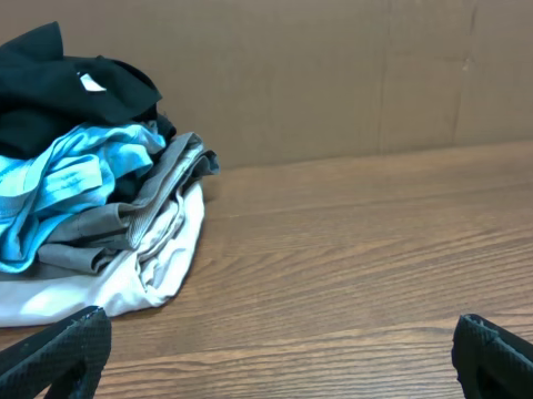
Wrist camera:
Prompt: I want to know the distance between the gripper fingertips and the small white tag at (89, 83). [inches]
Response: That's about 13.2 inches.

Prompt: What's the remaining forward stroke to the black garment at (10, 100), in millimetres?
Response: 221 millimetres or so.

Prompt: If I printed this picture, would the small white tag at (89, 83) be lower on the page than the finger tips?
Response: No.

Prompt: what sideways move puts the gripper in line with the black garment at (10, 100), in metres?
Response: Roughly 0.220 metres left.

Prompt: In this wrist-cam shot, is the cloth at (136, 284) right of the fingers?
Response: No

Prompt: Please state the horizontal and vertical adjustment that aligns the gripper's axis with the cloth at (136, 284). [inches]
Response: Shift 5.3 inches left and 5.5 inches down.

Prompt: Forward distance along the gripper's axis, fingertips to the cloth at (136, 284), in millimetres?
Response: I'd say 188 millimetres.

